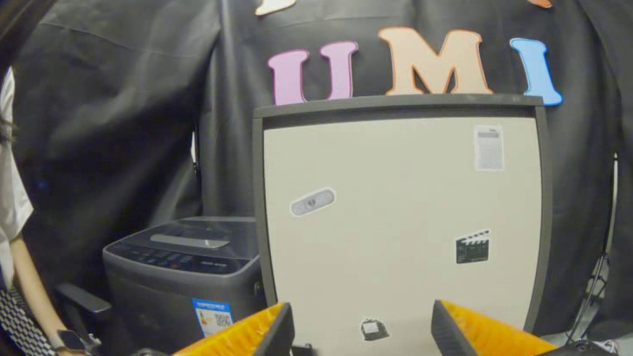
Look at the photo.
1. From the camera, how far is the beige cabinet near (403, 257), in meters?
0.285
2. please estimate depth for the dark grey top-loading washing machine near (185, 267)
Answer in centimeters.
37.1
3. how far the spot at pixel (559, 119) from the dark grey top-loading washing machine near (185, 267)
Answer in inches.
41.0
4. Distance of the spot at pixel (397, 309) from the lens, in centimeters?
28.4
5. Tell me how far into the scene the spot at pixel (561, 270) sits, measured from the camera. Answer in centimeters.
61.9
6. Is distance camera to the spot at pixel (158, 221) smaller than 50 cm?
No
